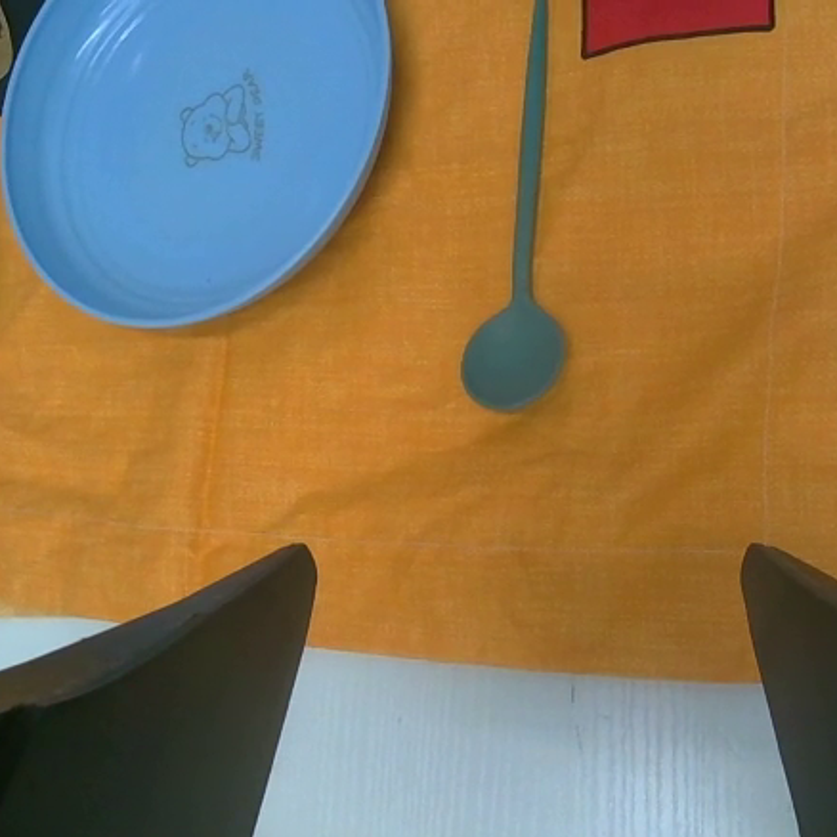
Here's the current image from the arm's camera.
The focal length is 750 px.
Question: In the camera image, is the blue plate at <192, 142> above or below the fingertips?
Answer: In the camera image, the blue plate at <192, 142> is above the fingertips.

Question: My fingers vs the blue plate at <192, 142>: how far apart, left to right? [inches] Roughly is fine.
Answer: 6 in left, more or less.

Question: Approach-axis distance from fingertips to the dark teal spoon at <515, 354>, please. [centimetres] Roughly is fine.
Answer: That'd be 14 cm.

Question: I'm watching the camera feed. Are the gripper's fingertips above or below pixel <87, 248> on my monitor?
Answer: In the image, the gripper's fingertips are below pixel <87, 248>.

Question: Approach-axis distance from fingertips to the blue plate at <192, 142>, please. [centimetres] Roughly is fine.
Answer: 25 cm forward.

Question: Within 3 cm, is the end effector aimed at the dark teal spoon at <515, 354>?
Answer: No.

